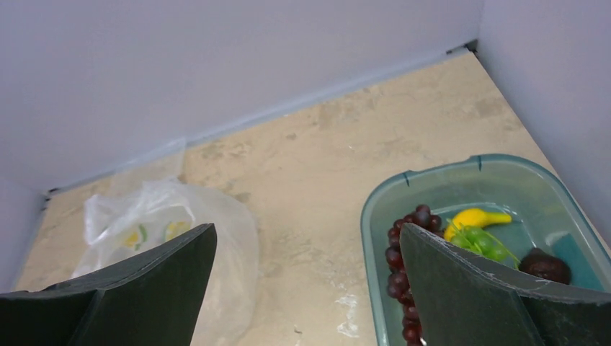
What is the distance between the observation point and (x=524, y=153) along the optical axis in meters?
0.485

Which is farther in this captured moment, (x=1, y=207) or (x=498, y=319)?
(x=1, y=207)

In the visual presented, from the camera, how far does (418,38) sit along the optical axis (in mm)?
627

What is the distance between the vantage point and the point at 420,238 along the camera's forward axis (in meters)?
0.113

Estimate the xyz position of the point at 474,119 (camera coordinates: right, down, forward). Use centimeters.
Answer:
(28.5, -10.2, 54.4)

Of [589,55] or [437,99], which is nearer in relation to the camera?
[589,55]

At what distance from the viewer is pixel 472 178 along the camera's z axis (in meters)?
0.436

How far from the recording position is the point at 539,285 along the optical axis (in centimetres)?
7.0

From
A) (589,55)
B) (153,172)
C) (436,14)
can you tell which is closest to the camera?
(589,55)

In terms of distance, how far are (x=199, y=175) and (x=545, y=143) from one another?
25.81 inches

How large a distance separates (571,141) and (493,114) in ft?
0.418

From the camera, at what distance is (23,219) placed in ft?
2.698

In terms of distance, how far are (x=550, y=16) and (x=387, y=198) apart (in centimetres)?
32.0

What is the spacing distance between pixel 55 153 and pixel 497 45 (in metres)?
1.010

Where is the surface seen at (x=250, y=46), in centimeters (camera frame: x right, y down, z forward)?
(-11.7, -25.1, 59.7)

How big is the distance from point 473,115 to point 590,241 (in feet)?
0.915

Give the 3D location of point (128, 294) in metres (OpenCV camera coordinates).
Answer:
(-0.043, 0.027, 0.073)

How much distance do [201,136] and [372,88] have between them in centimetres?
41.9

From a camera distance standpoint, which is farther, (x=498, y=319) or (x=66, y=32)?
(x=66, y=32)

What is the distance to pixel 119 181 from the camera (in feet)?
2.543

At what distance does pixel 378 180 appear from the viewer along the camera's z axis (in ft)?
1.788

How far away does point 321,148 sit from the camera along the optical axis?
0.621m

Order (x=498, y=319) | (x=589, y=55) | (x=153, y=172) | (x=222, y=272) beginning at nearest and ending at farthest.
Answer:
(x=498, y=319), (x=589, y=55), (x=222, y=272), (x=153, y=172)
